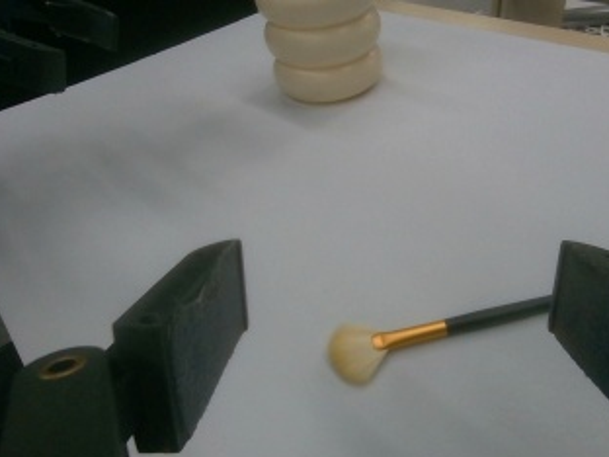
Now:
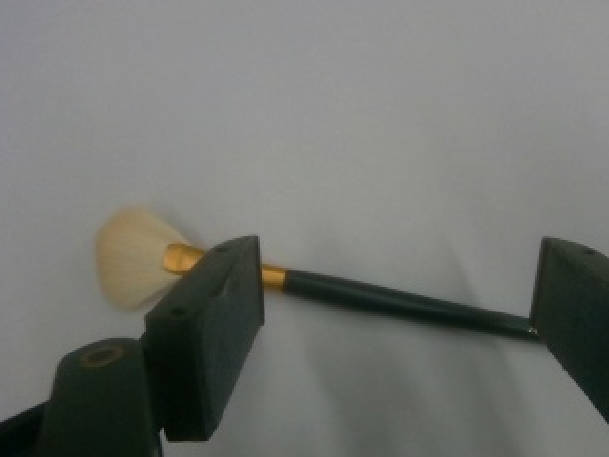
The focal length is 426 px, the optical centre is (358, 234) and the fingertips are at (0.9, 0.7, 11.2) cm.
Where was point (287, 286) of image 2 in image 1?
[449, 328]
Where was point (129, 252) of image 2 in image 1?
[350, 348]
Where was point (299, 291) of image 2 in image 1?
[458, 329]
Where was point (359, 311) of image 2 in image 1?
[496, 326]
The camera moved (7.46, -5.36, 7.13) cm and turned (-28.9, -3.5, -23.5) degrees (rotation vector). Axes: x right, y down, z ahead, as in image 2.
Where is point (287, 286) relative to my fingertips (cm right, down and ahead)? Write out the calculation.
Match in image 1: (449, 328)
Lens distortion: small
With the camera's turn undone = (449, 328) rotated by (28.9, 3.5, 23.5) degrees = (475, 149)
Disparity in x = 475 - 287 = 188 px
Pixels from centre = 475 - 358 = 117 px
Depth = (focal length * move right - pixels from centre * move ahead) / disparity = (426 * 7.46 - 117 * 7.13) / 188 = (3177.96 - 834.21) / 188 = 2343.75 / 188 = 12.5 cm
Right of the camera = (x - centre x) * depth / focal length = (287 - 358) * 12.5 / 426 = -2.1 cm
Down from the camera = (y - centre y) * depth / focal length = (286 - 234) * 12.5 / 426 = 1.5 cm
Offset = (right, down, depth) - fingertips = (-2.1, 1.5, 12.5) - (0.9, 0.7, 11.2) = (-3.0, 0.8, 1.3) cm
Would closing now pinch that exact spot? maybe
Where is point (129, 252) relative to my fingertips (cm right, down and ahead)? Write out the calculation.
Match in image 1: (350, 348)
Lens distortion: small
With the camera's turn undone = (350, 348) rotated by (28.9, 3.5, 23.5) degrees = (376, 127)
Disparity in x = 376 - 129 = 247 px
Pixels from centre = 376 - 358 = 18 px
Depth = (focal length * move right - pixels from centre * move ahead) / disparity = (426 * 7.46 - 18 * 7.13) / 247 = (3177.96 - 128.34) / 247 = 3049.62 / 247 = 12.3 cm
Right of the camera = (x - centre x) * depth / focal length = (129 - 358) * 12.3 / 426 = -6.6 cm
Down from the camera = (y - centre y) * depth / focal length = (252 - 234) * 12.3 / 426 = 0.5 cm
Offset = (right, down, depth) - fingertips = (-6.6, 0.5, 12.3) - (0.9, 0.7, 11.2) = (-7.5, -0.2, 1.1) cm
Would closing now pinch that exact spot? no
